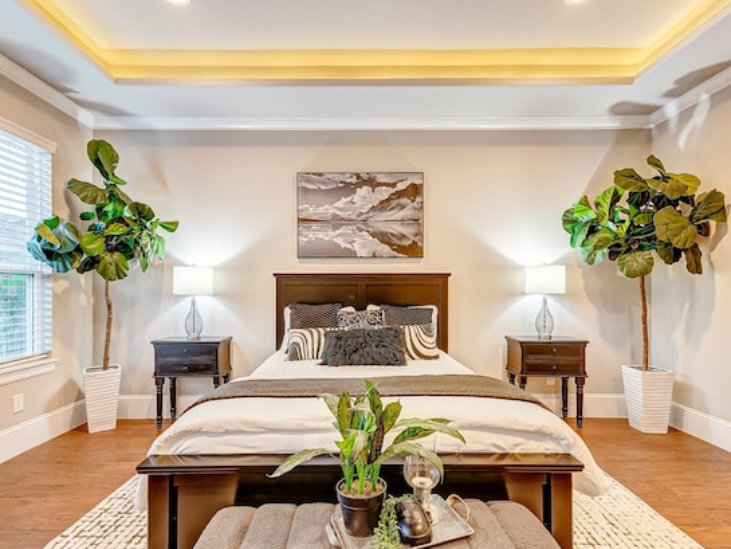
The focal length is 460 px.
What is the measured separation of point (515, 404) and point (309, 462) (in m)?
1.03

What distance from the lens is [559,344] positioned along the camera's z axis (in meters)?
3.87

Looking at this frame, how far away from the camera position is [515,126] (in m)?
4.25

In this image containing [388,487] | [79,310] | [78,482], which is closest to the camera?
[388,487]

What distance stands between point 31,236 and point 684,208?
5.09 meters

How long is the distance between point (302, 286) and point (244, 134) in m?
1.52

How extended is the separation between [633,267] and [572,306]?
80 cm

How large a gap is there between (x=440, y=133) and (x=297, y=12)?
70.5 inches

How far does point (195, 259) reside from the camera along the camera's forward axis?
426 centimetres

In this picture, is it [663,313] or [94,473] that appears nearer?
[94,473]

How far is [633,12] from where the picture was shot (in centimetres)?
303

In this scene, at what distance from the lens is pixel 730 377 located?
3.41m

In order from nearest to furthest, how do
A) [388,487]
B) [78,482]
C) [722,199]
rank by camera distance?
[388,487] < [78,482] < [722,199]

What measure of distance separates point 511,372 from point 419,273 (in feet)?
3.93

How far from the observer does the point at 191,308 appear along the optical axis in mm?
4175

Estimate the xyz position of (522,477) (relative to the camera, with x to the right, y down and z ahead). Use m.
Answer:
(0.64, 0.83, 1.89)

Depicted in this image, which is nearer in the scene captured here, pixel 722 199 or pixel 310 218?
pixel 722 199

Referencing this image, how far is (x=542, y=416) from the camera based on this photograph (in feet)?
6.87

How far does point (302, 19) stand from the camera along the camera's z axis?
3.05 meters

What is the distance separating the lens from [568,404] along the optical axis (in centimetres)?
419

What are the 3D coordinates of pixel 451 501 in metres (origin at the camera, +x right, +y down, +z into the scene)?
(0.31, 0.81, 1.65)

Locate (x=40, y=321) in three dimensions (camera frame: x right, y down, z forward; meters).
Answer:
(-2.56, 0.37, 3.57)

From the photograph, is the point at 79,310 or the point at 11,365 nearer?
the point at 11,365
